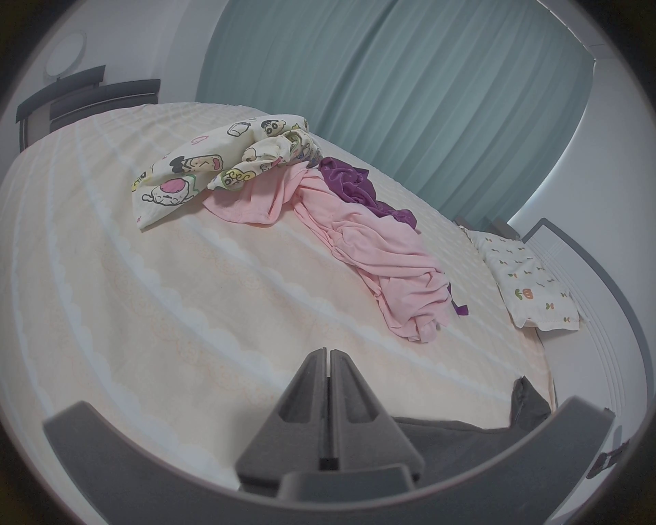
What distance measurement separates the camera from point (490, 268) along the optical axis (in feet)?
1.939

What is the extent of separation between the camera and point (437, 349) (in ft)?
0.640

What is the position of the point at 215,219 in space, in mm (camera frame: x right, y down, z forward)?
(-131, -50, 185)

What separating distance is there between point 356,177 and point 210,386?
299 millimetres

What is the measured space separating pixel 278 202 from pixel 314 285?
12.2 cm

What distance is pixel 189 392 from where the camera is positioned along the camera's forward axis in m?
0.079

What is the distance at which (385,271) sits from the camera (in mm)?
202

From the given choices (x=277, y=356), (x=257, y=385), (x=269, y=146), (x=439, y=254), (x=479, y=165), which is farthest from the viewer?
(x=479, y=165)

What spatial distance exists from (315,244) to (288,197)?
0.079 metres

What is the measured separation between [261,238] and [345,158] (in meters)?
0.729

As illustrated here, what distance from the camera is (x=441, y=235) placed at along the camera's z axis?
569 mm

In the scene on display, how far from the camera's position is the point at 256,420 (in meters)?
0.086

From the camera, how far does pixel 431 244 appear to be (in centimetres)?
44.7

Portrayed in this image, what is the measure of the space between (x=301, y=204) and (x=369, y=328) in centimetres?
19.8

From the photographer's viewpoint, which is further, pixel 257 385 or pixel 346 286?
pixel 346 286

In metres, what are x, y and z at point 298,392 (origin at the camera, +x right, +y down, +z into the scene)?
(-0.012, 0.052, 0.061)

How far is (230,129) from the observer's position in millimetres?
165

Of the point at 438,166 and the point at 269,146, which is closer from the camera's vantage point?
the point at 269,146

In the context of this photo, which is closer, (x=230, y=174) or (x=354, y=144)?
(x=230, y=174)

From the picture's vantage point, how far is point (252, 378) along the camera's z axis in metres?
0.105

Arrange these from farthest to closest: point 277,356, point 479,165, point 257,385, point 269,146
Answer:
point 479,165, point 269,146, point 277,356, point 257,385

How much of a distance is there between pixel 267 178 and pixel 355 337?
22.1 centimetres

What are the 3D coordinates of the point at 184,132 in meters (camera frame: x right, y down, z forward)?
(-0.357, -0.327, 0.303)
